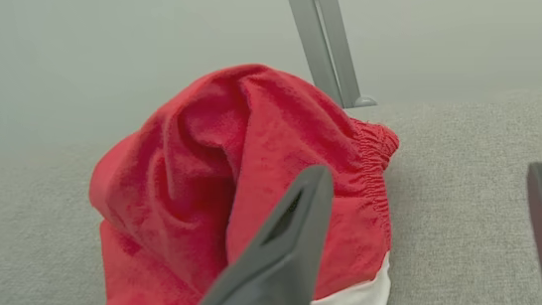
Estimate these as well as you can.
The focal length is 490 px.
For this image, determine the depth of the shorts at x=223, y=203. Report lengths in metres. 0.243 metres.
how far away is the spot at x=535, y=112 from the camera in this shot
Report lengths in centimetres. 36.8 centimetres.
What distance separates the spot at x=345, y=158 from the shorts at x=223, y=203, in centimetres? 6.2 centimetres.
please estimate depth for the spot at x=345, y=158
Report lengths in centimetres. 24.8 centimetres.
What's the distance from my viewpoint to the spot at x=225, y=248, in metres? 0.254 metres.
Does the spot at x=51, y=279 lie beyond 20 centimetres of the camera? Yes.
